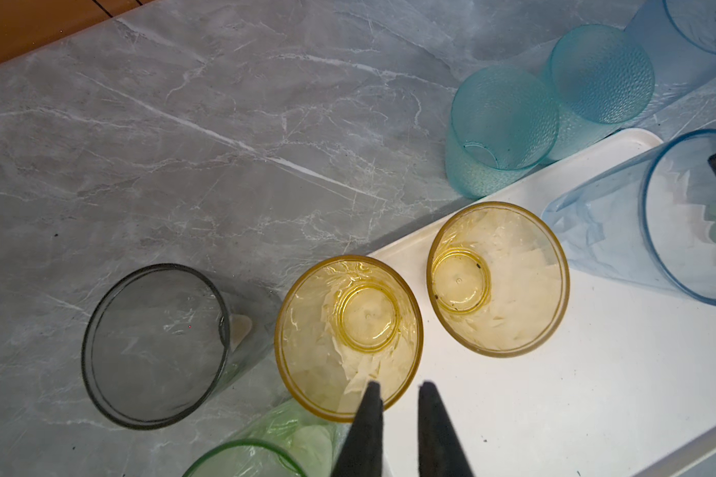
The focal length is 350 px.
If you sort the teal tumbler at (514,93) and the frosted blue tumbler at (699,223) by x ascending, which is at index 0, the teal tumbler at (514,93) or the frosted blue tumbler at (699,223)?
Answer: the teal tumbler
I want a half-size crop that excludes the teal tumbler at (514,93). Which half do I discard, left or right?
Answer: right
